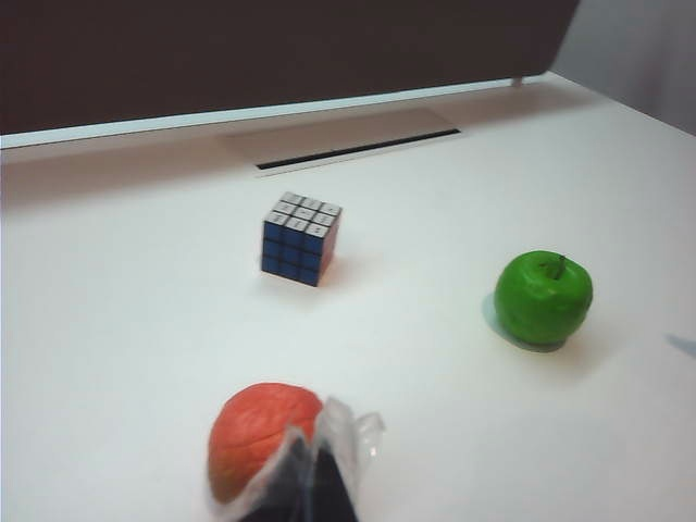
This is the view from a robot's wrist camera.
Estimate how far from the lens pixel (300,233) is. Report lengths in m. The depth is 0.430 meters.
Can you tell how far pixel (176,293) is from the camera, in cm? Roughly 42.5 centimeters.
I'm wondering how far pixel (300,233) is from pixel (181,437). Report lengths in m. About 0.188 meters.
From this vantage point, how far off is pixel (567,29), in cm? About 102.7 centimeters.
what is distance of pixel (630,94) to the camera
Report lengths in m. It's about 1.169 meters away.
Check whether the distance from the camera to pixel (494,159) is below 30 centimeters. no
